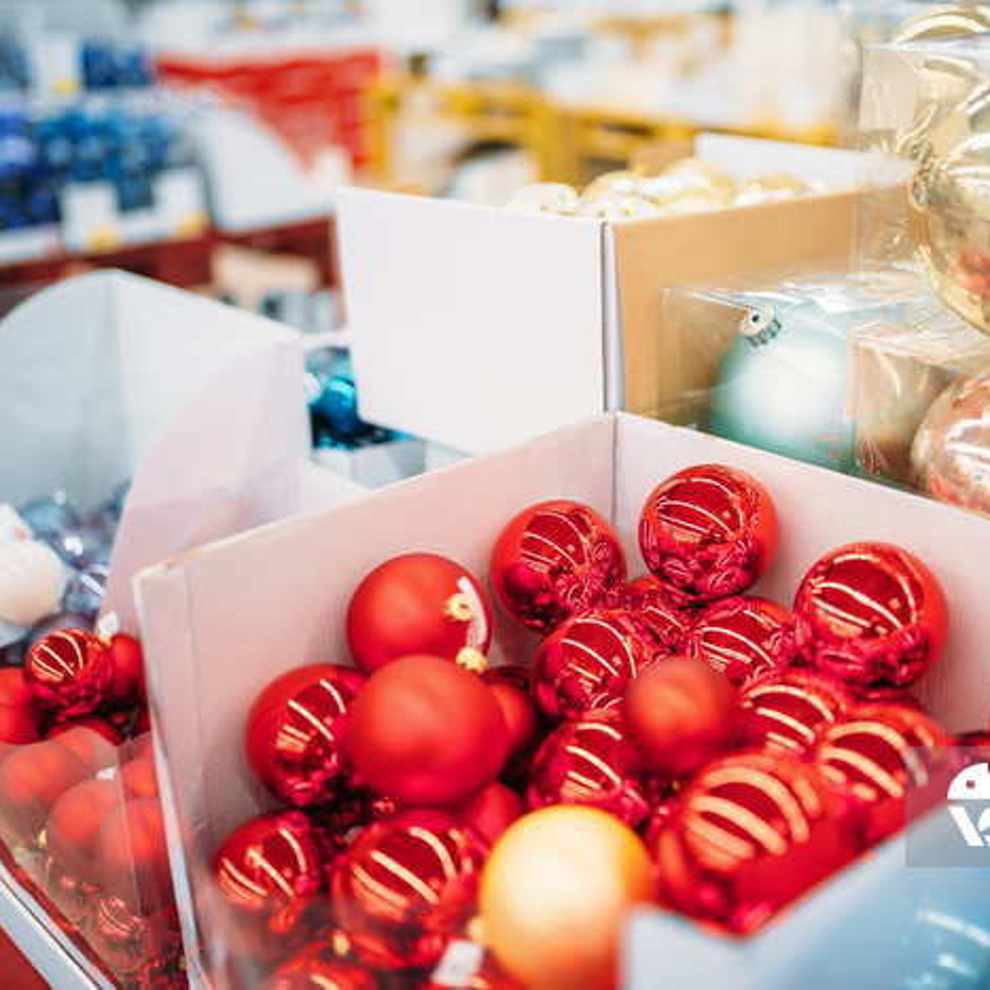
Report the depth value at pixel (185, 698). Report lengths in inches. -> The camera is 29.3 in from pixel (185, 698).
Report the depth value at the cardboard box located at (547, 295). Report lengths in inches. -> The camera is 39.2 in from the cardboard box located at (547, 295).
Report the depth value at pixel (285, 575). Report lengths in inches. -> The camera is 31.0 in from pixel (285, 575).
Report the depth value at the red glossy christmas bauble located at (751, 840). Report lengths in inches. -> The camera is 24.3 in from the red glossy christmas bauble located at (751, 840).
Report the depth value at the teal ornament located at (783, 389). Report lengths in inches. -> The camera is 36.0 in from the teal ornament located at (783, 389).
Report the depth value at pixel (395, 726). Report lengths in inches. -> The camera is 27.5 in from pixel (395, 726).
